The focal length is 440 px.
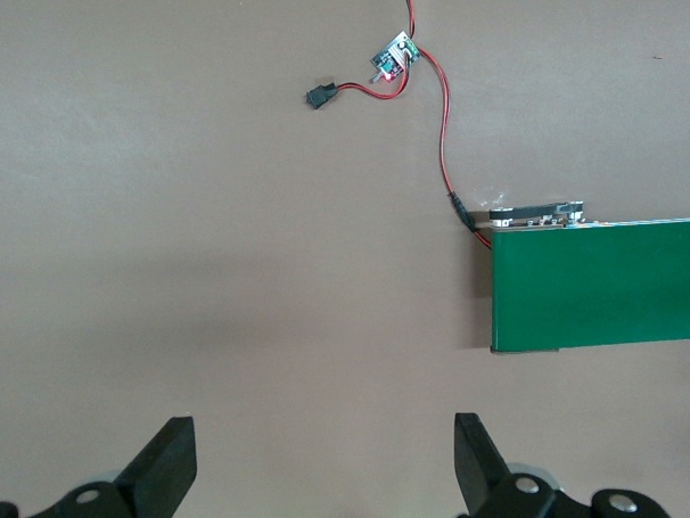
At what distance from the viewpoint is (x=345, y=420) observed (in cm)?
63.5

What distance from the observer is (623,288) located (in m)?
0.517

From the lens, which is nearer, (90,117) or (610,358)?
(90,117)

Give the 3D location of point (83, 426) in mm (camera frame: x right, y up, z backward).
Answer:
(-377, -242, -640)

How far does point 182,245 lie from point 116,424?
286mm

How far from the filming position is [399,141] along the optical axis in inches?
21.90

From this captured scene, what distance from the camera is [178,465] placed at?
137 mm

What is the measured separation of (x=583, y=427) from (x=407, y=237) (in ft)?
1.272

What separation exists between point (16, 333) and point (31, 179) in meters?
0.214

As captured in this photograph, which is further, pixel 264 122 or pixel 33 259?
pixel 33 259

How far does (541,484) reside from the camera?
10.2 centimetres

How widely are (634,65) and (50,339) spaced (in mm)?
847

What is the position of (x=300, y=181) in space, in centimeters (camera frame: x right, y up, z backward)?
(-5.8, 9.9, -56.8)

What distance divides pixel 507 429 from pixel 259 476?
0.372 metres

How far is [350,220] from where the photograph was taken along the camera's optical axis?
22.73 inches

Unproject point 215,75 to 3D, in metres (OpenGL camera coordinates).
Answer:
(-0.159, 0.225, -0.543)

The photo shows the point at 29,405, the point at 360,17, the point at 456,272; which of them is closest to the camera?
the point at 360,17

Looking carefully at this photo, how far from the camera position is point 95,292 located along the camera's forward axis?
600mm

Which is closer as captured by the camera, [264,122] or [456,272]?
[264,122]

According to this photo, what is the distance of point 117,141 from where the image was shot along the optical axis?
0.561m

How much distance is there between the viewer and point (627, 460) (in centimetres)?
64.3

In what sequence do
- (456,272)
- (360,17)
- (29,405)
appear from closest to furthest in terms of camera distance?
(360,17), (456,272), (29,405)

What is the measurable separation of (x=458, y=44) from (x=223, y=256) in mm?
399
